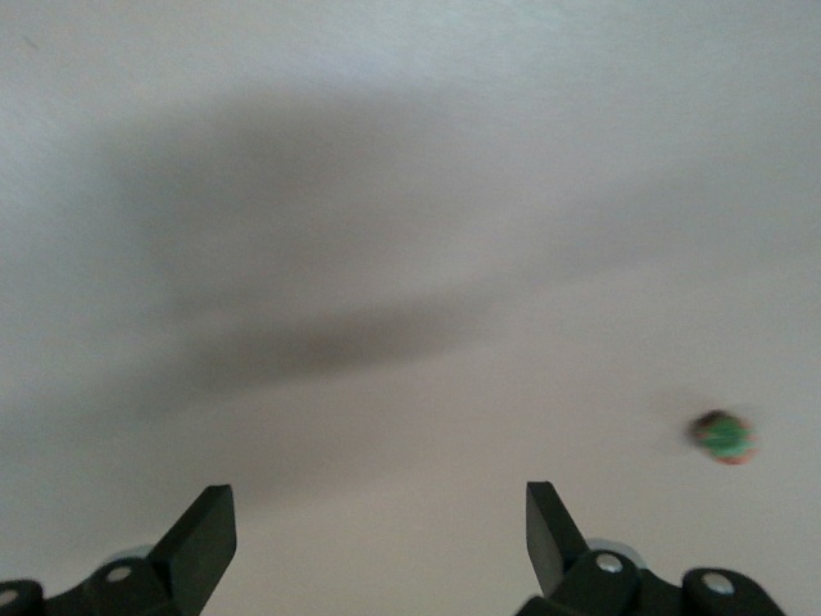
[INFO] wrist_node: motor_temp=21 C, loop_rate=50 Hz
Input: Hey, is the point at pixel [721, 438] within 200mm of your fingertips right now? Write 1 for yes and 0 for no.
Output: 0
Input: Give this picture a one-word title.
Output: Shadows
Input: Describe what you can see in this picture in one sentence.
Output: Two black gripper fingers reach in from the bottom over a pale, softly shadowed surface, with a small blurry green and reddish object on the right.
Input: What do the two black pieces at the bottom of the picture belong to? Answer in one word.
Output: Gripper
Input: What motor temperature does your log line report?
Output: The log line reports a motor temperature of 21 C.
